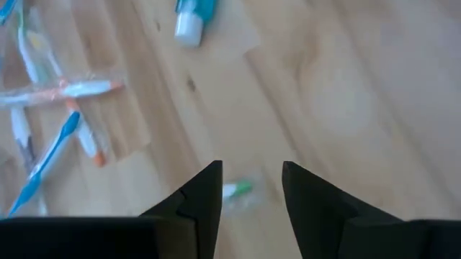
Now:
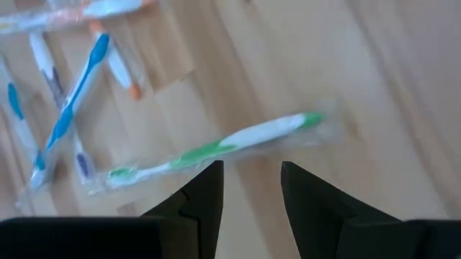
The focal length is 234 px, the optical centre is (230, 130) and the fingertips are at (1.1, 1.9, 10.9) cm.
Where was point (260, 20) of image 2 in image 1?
[203, 104]
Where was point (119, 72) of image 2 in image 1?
[87, 143]
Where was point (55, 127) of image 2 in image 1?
[22, 192]
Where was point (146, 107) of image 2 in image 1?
[108, 173]
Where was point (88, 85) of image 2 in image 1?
[58, 154]
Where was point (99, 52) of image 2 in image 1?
[70, 126]
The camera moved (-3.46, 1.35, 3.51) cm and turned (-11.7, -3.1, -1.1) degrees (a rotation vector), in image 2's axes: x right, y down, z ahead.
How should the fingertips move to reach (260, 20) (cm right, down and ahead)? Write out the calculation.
Same point in image 1: (203, 104)
Lens distortion: small
With the camera's turn undone = (203, 104) rotated by (11.7, 3.1, 1.1) degrees = (216, 54)
Disparity in x = 216 - 260 = -44 px
Pixels from centre = 216 - 230 = -14 px
Depth = (focal length * move right - pixels from centre * move ahead) / disparity = (234 * (-3.46) - (-14) * 3.51) / (-44) = (-809.64 - (-49.14)) / (-44) = -760.5 / (-44) = 17.3 cm
Right of the camera = (x - centre x) * depth / focal length = (260 - 230) * 17.3 / 234 = 2.2 cm
Down from the camera = (y - centre y) * depth / focal length = (20 - 130) * 17.3 / 234 = -8.1 cm
From the fingertips = (right, down, depth) - fingertips = (2.2, -8.1, 17.3) - (1.1, 1.9, 10.9) = (1.1, -10.0, 6.4) cm
Between the fingers? no
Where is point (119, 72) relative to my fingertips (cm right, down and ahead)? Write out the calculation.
Same point in image 1: (87, 143)
Lens distortion: small
With the camera's turn undone = (87, 143) rotated by (11.7, 3.1, 1.1) degrees = (103, 93)
Disparity in y = 93 - 72 = 21 px
Pixels from centre = 93 - 130 = -37 px
Depth = (focal length * move down - pixels from centre * move ahead) / disparity = (234 * 1.35 - (-37) * 3.51) / 21 = (315.9 - (-129.87)) / 21 = 445.77 / 21 = 21.2 cm
Right of the camera = (x - centre x) * depth / focal length = (119 - 230) * 21.2 / 234 = -10.1 cm
Down from the camera = (y - centre y) * depth / focal length = (72 - 130) * 21.2 / 234 = -5.3 cm
From the fingertips = (right, down, depth) - fingertips = (-10.1, -5.3, 21.2) - (1.1, 1.9, 10.9) = (-11.2, -7.2, 10.3) cm
Between the fingers? no
